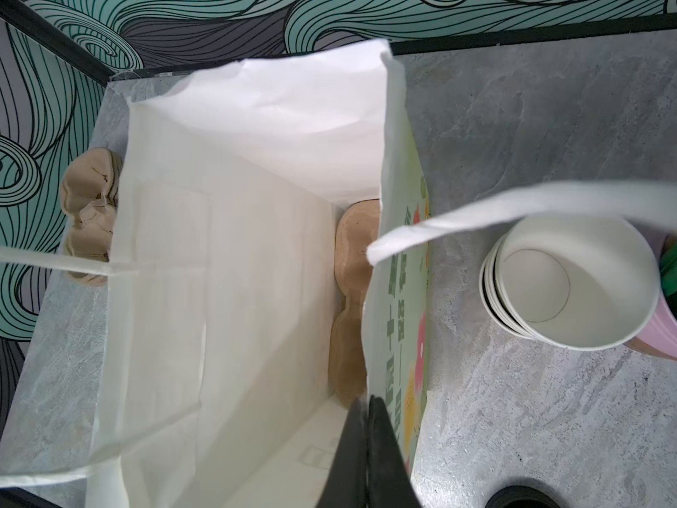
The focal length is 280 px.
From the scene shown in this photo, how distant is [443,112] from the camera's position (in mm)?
390

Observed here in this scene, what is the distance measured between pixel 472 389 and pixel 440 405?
42 millimetres

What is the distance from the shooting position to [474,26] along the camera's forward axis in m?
0.407

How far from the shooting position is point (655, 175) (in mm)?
291

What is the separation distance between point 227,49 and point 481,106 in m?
0.467

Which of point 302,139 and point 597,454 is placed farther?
point 597,454

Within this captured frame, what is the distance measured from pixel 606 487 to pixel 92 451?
0.419m

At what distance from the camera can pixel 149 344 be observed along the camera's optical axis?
0.461ft

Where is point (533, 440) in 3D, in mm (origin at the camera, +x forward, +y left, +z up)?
(292, -211, -189)

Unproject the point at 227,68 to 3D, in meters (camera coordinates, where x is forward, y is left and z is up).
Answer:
(0.114, 0.042, 0.067)

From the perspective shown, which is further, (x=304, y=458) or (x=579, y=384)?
(x=579, y=384)

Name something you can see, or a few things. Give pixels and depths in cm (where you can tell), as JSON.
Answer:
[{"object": "white paper bag", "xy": [230, 263]}, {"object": "brown cup carrier", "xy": [351, 299], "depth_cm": 31.5}]

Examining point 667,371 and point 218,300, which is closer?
point 218,300

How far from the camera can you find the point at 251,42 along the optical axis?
1.719 ft

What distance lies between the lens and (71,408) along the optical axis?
0.520 m

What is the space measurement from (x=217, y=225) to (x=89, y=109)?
2.439ft

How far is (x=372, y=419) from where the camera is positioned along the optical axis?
0.084 meters

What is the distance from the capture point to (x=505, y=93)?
0.365 metres
